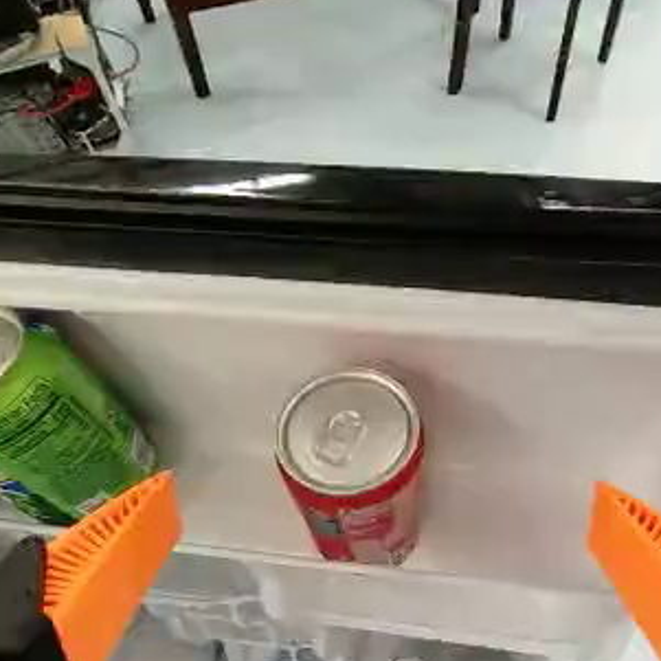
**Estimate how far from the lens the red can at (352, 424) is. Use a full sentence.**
The range from the camera to the red can at (352, 424) is 0.213 metres.

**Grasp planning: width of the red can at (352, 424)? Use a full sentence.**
The width across the red can at (352, 424) works out to 0.055 metres.

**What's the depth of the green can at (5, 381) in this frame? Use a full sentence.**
The z-distance from the camera to the green can at (5, 381) is 0.209 metres.

